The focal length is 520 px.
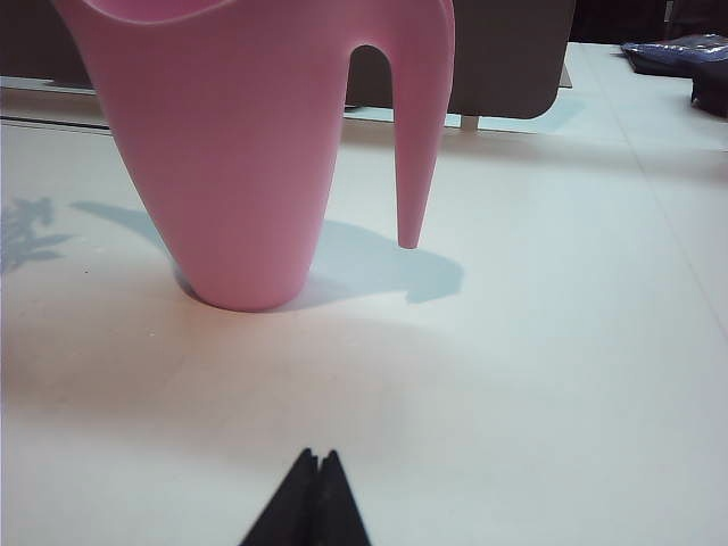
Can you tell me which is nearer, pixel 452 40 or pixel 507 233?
pixel 452 40

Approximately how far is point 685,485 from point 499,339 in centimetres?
12.6

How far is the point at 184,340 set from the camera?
0.33 meters

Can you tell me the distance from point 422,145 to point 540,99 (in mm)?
426

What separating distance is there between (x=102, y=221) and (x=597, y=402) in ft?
1.39

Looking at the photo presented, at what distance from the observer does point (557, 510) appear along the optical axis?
9.47 inches

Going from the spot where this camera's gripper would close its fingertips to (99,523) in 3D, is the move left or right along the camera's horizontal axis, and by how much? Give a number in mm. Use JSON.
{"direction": "left", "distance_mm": 112}

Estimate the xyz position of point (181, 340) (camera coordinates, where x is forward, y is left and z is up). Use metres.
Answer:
(0.334, 0.122, -0.045)

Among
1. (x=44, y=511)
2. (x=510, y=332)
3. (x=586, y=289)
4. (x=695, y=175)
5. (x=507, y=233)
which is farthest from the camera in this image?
(x=695, y=175)

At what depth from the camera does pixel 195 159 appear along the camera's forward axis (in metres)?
0.28

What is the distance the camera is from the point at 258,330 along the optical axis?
1.128 ft

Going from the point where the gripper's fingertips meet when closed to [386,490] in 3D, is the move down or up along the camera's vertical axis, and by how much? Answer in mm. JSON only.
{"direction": "down", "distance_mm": 68}

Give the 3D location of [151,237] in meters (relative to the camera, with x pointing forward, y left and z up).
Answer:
(0.443, 0.187, 0.029)

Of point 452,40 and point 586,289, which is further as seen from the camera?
point 586,289

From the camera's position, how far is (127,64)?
251 millimetres

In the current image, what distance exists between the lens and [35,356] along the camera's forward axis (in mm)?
319

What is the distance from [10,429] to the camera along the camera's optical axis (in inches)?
10.76

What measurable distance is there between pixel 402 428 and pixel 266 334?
11.3 cm

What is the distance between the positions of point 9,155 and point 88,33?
437mm

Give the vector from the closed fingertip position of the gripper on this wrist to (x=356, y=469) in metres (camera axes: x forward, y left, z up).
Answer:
(0.161, -0.002, -0.061)

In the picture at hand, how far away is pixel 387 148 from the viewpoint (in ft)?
2.07

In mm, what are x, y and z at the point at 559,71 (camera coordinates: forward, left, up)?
(622, -226, 240)

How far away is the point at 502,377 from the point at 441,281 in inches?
4.08

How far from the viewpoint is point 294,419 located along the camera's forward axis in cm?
28.2

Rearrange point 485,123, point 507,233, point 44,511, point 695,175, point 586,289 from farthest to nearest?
1. point 485,123
2. point 695,175
3. point 507,233
4. point 586,289
5. point 44,511

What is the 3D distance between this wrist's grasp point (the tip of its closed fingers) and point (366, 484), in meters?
0.17

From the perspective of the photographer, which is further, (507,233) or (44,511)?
(507,233)
